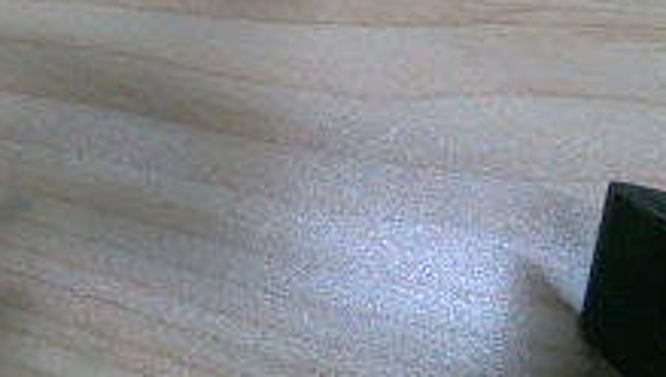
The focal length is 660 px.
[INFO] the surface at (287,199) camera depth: 15.0 cm
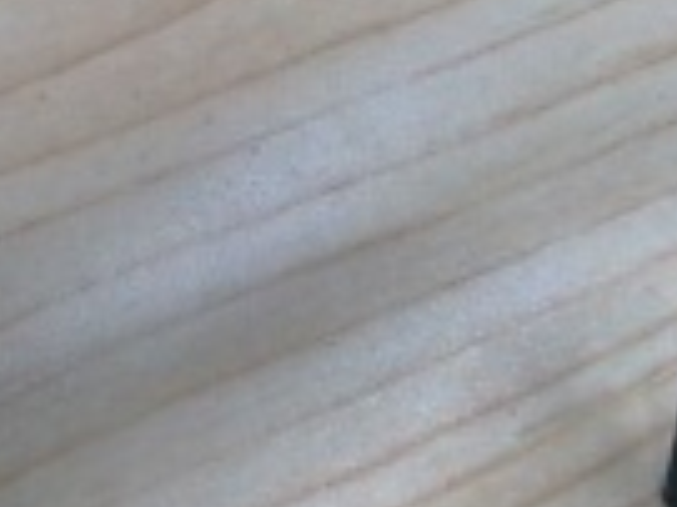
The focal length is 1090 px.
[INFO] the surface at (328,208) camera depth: 11.5 cm
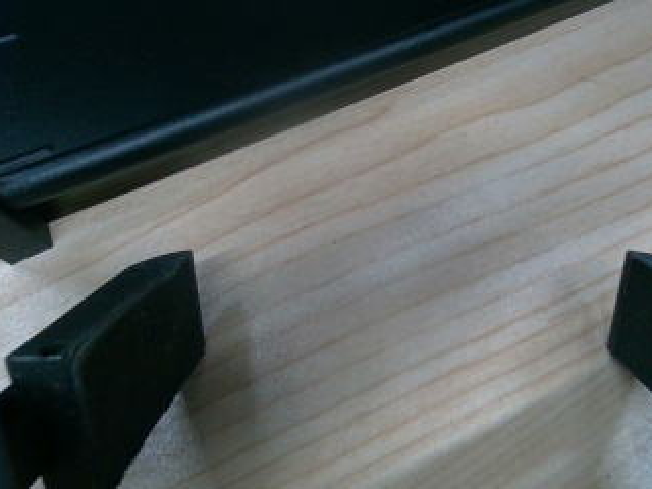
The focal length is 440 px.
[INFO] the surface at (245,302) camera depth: 10.4 cm
